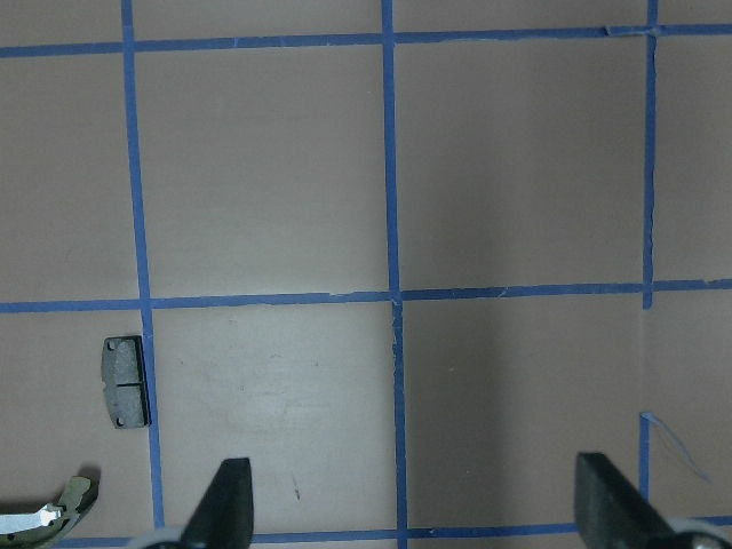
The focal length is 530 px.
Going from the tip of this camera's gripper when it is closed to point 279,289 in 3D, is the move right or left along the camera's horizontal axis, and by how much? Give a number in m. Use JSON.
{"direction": "left", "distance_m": 0.100}

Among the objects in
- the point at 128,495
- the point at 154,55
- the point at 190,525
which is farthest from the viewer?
the point at 128,495

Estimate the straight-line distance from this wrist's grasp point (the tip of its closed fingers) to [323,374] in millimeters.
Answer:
362

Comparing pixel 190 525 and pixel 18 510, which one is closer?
pixel 190 525

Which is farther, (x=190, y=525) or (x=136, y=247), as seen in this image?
(x=136, y=247)

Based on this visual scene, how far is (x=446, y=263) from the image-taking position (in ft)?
1.664

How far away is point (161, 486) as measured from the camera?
525 millimetres

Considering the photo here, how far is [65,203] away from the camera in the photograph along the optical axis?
500mm

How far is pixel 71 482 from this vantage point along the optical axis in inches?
20.16

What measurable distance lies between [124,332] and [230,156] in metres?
0.199

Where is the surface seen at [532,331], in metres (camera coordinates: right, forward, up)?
(0.157, 0.513, -0.056)

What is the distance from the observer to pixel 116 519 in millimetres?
527

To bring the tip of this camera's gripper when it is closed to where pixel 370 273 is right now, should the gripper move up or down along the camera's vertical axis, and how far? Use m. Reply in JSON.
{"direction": "up", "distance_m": 0.058}

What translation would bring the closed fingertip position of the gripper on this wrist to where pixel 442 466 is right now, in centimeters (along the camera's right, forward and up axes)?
(5.8, 36.4, -13.2)

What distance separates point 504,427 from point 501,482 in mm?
56

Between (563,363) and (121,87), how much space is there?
49.4cm

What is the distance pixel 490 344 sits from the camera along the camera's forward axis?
514mm

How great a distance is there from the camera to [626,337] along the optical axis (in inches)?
20.26

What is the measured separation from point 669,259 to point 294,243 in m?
0.361

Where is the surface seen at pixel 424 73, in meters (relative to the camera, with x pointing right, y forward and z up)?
(0.050, 0.492, 0.186)

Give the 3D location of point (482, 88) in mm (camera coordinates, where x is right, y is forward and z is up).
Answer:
(103, 493, 172)

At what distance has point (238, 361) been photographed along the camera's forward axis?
0.514 metres

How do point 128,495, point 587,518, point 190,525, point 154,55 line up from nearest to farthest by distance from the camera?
point 190,525
point 587,518
point 154,55
point 128,495

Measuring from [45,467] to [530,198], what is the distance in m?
0.543

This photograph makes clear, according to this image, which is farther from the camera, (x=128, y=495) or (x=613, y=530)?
(x=128, y=495)

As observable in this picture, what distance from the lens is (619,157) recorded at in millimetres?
500
